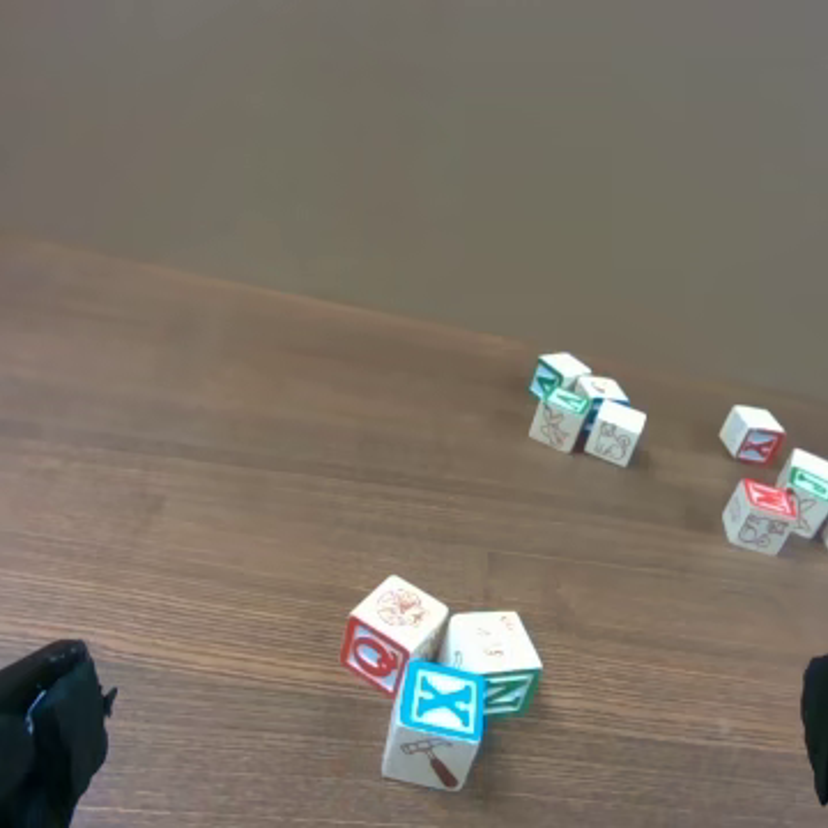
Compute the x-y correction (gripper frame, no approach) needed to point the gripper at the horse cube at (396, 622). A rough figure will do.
left by 0.03 m, down by 0.13 m
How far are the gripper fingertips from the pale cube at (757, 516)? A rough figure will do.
roughly 0.39 m
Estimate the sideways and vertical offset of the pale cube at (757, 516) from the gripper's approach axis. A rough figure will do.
right by 0.17 m, down by 0.17 m
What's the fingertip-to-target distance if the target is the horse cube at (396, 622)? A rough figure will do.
roughly 0.21 m
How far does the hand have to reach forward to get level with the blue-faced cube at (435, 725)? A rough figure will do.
roughly 0.11 m
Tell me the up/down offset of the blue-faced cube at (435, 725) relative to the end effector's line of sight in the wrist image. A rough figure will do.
down by 0.14 m
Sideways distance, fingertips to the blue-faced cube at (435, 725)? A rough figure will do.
left by 0.01 m
